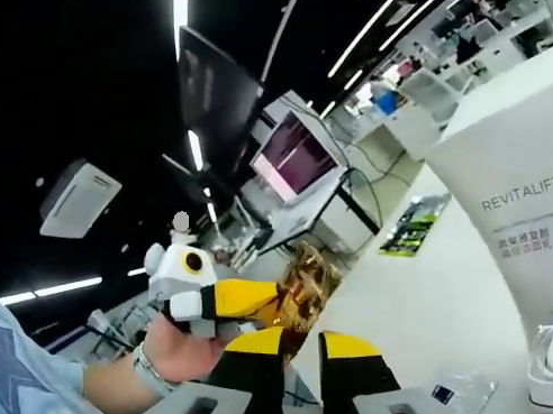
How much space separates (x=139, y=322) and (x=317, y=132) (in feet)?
17.214

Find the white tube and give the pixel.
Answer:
(526, 221)

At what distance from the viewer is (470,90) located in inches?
47.86

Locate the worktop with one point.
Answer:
[435,300]

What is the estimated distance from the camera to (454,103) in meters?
1.333

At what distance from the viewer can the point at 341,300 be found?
0.401 m

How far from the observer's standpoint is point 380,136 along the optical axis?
10.968 feet

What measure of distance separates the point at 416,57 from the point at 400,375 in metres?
6.036

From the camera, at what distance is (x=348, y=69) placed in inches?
182.88

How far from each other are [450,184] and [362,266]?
40.4 cm

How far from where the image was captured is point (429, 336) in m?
0.184

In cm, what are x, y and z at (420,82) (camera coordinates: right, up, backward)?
(106.9, 99.5, -140.3)

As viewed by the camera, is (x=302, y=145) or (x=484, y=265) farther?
(x=302, y=145)

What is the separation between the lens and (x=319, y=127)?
25.22 inches

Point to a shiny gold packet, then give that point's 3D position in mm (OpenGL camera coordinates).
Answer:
(308,279), at (19, -44, -137)

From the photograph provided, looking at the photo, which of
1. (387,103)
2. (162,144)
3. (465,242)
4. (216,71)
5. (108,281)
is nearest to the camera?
(465,242)

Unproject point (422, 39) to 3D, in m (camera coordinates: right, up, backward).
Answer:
(3.058, 3.869, -3.588)

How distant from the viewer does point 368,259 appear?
43.8 centimetres

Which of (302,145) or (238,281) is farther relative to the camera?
(302,145)

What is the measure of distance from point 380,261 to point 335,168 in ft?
1.162
